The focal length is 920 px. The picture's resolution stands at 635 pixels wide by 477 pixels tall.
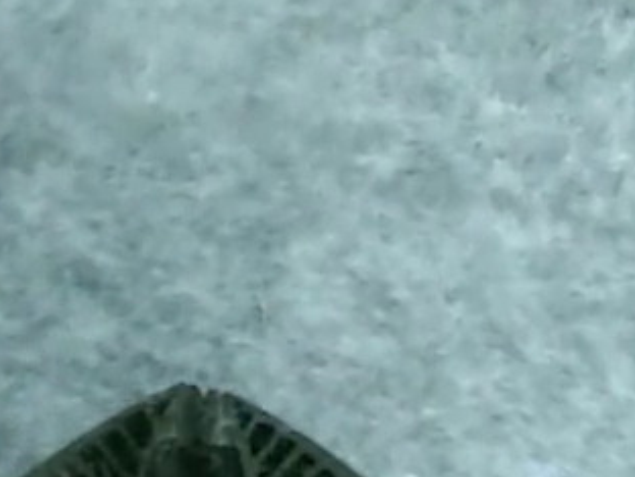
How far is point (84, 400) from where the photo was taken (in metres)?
0.132

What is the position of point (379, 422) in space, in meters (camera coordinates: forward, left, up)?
(0.136, -0.009, -0.027)

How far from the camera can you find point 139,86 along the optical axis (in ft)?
0.461

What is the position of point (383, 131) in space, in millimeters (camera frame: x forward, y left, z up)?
(142, -10, 16)

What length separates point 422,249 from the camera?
0.140m

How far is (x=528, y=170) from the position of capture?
143 mm

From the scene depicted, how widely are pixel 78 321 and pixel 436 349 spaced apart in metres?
0.054

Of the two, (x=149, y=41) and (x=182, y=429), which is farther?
(x=149, y=41)

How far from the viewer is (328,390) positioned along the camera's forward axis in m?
0.136

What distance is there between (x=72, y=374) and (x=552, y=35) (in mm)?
90

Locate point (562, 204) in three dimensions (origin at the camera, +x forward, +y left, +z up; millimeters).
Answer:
(143, -37, 5)

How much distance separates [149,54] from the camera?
0.141 metres

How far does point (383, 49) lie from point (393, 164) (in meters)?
0.018

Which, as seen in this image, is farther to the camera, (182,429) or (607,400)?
(607,400)

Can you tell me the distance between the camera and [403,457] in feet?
0.444

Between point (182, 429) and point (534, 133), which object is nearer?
point (182, 429)

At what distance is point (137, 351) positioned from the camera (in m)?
0.134

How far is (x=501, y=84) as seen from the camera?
145 mm

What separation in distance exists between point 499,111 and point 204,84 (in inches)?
1.81

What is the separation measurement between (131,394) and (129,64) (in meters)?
0.051

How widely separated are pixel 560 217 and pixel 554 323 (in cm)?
1.6
